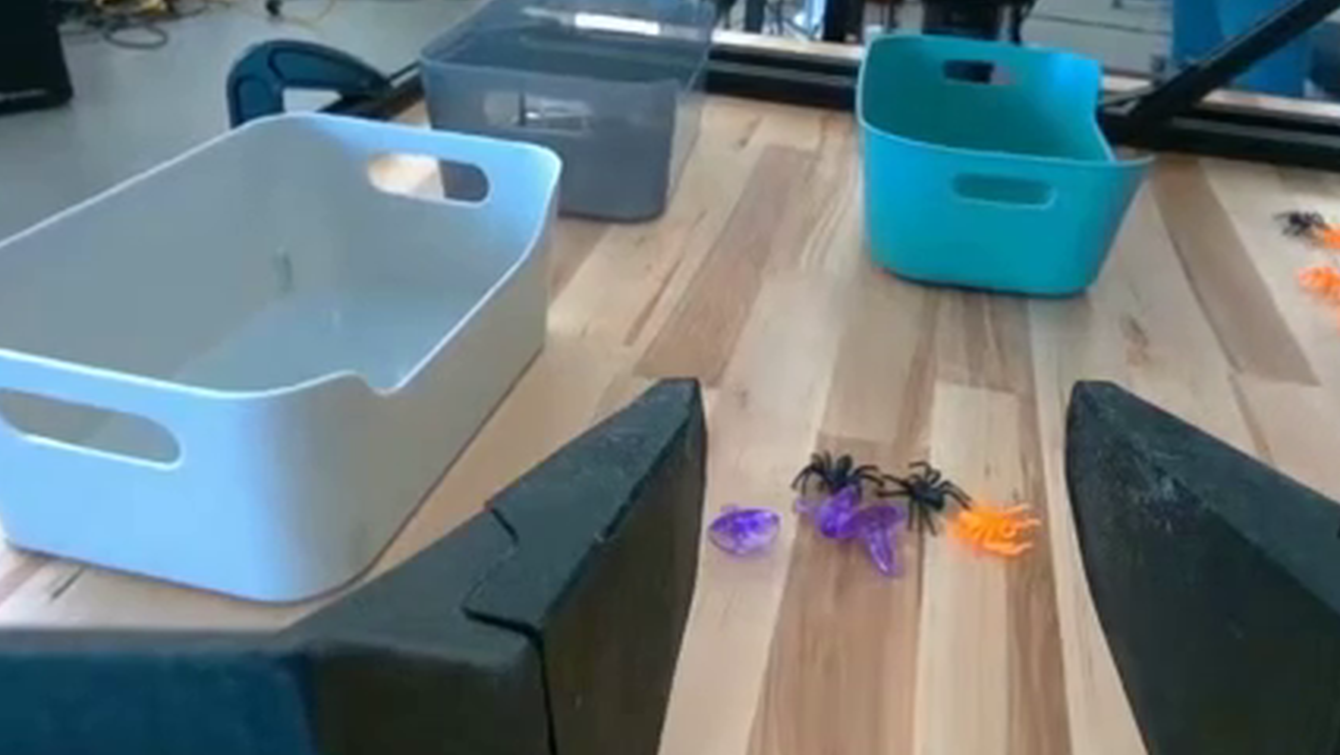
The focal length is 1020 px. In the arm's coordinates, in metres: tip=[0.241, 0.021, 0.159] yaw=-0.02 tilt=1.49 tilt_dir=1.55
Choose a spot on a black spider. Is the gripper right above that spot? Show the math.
Black spider: pixel (926, 489)
Spot straight below the gripper: below the picture
Gap right in the picture ≈ 0.045 m
Gap up in the picture ≈ 0.213 m
Picture right, in the arm's axes = (cos(yaw), sin(yaw)) = (cos(-0.02), sin(-0.02)) = (1.000, -0.020)
Picture up, in the arm's axes = (-sin(yaw), cos(yaw)) = (0.020, 1.000)
Move = gap right * picture right + gap up * picture up = 0.045 * (1.000, -0.020) + 0.213 * (0.020, 1.000) = (0.049, 0.212) m
Target = tip + move = (0.241, 0.021) + (0.049, 0.212) = (0.290, 0.233) m
Length of the move = sqrt(0.049^2 + 0.212^2) = 0.218 m
Lined up (within 0.02 m)? 0.218 >= 0.02, so no
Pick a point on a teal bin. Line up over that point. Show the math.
Teal bin: pixel (1001, 187)
Spot straight below the gripper: below the picture
Gap right in the picture ≈ 0.089 m
Gap up in the picture ≈ 0.363 m
Picture right, in the arm's axes = (cos(yaw), sin(yaw)) = (cos(-0.02), sin(-0.02)) = (1.000, -0.020)
Picture up, in the arm's axes = (-sin(yaw), cos(yaw)) = (0.020, 1.000)
Move = gap right * picture right + gap up * picture up = 0.089 * (1.000, -0.020) + 0.363 * (0.020, 1.000) = (0.096, 0.361) m
Target = tip + move = (0.241, 0.021) + (0.096, 0.361) = (0.337, 0.382) m
Length of the move = sqrt(0.096^2 + 0.361^2) = 0.374 m
Lined up already (within 0.02 m)? 0.374 >= 0.02, so no
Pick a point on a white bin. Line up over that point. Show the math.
White bin: pixel (224, 357)
Spot straight below the gripper: below the picture
Gap right in the picture ≈ -0.235 m
Gap up in the picture ≈ 0.263 m
Picture right, in the arm's axes = (cos(yaw), sin(yaw)) = (cos(-0.02), sin(-0.02)) = (1.000, -0.020)
Picture up, in the arm's axes = (-sin(yaw), cos(yaw)) = (0.020, 1.000)
Move = gap right * picture right + gap up * picture up = -0.235 * (1.000, -0.020) + 0.263 * (0.020, 1.000) = (-0.230, 0.268) m
Target = tip + move = (0.241, 0.021) + (-0.230, 0.268) = (0.011, 0.289) m
Length of the move = sqrt((-0.230)^2 + 0.268^2) = 0.353 m
Lined up already (within 0.02 m)? 0.353 >= 0.02, so no
